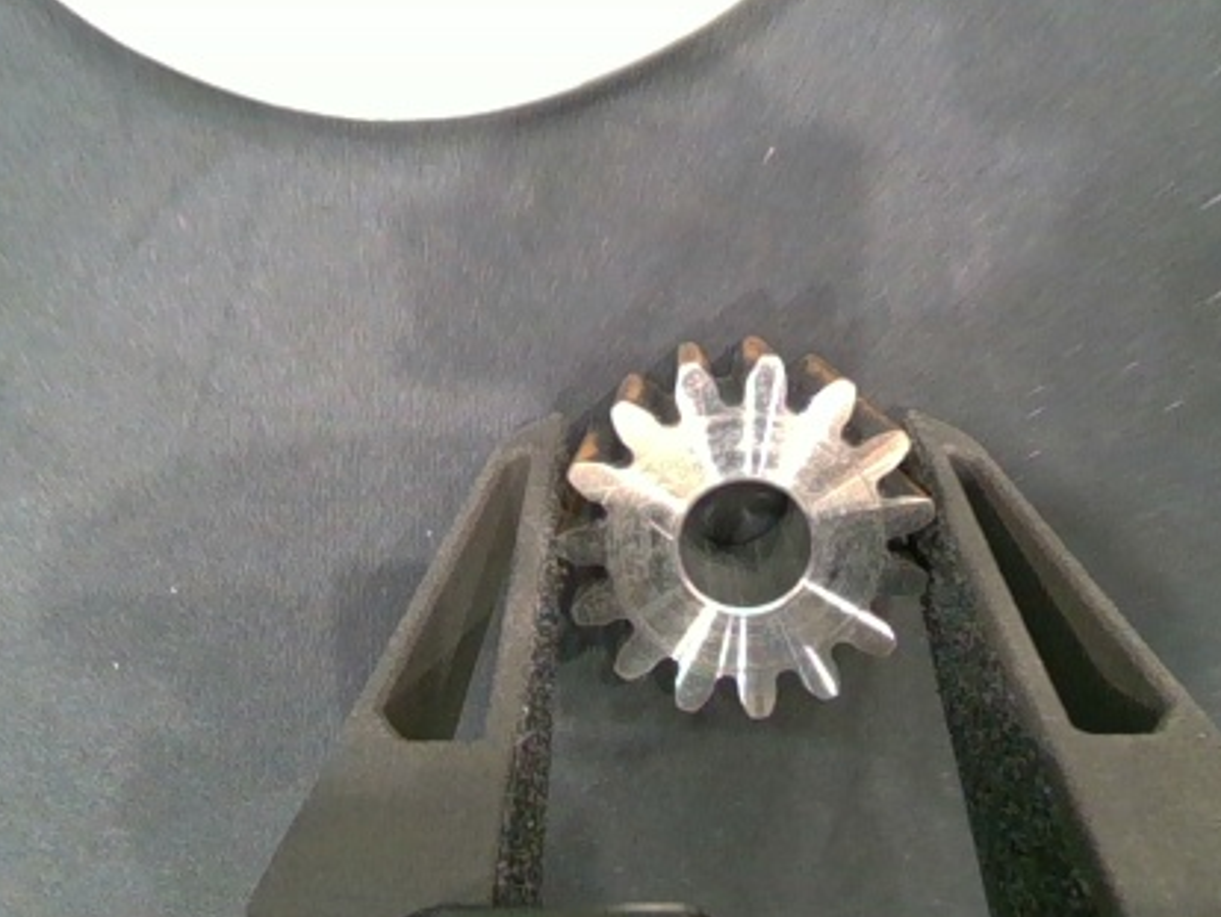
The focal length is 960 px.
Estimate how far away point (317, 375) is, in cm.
13.2
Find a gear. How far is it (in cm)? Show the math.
Position in the image: (741, 532)
Endpoints: (688, 707), (786, 370)
Span in the image = sqrt((786 - 688)^2 + (707 - 370)^2) = 351 px
True span ≈ 4.1 cm
Distance = focal length * true span / span in the image = 960 * 4.1 / 351 = 11.2 cm
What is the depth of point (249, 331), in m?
0.131
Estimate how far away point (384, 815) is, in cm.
7.0
